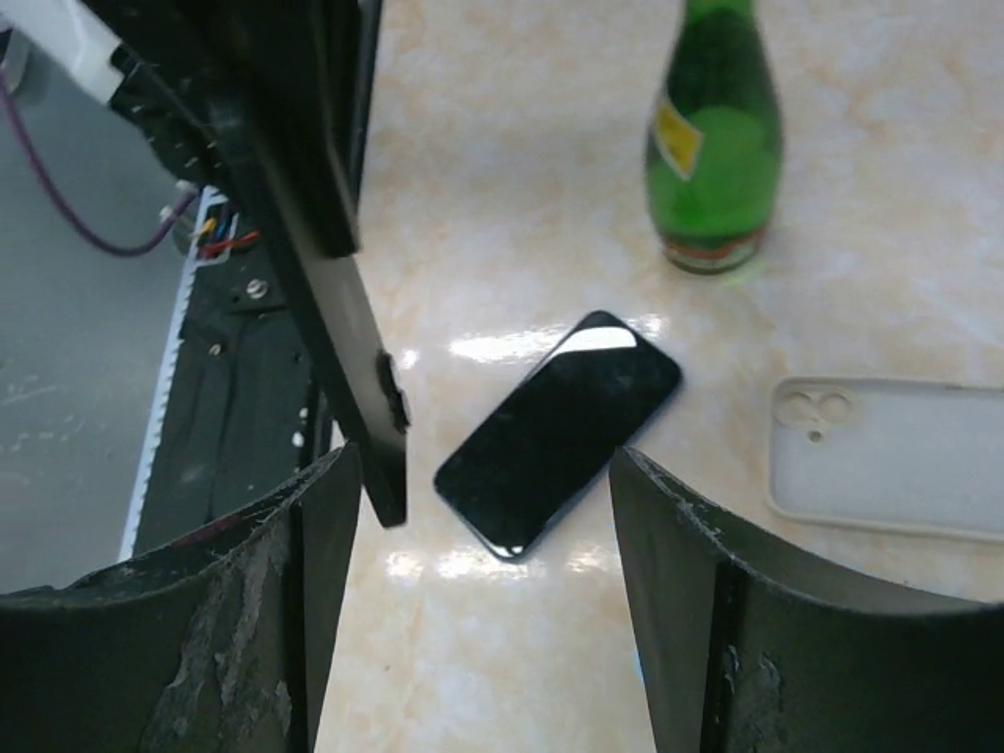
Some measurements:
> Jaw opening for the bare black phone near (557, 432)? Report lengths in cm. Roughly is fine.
7
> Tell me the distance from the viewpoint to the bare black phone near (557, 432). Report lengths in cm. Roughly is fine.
35
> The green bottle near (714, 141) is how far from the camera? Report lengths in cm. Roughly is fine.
27
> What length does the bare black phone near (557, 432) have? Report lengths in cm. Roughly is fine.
15
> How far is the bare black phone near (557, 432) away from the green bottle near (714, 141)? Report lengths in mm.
167
